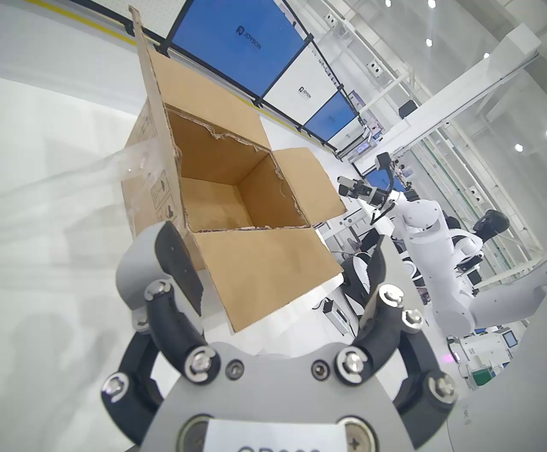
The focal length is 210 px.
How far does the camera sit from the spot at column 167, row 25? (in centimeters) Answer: Roughly 173.9 centimeters.
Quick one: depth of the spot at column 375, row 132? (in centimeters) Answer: Maybe 555.6 centimeters.
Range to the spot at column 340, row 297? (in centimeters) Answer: That's 193.5 centimeters.
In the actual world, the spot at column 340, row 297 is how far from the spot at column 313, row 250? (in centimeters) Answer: That's roughly 174.5 centimeters.
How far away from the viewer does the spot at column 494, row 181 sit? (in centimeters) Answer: Estimated at 510.9 centimeters.
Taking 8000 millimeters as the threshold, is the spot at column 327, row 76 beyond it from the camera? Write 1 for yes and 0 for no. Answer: 0
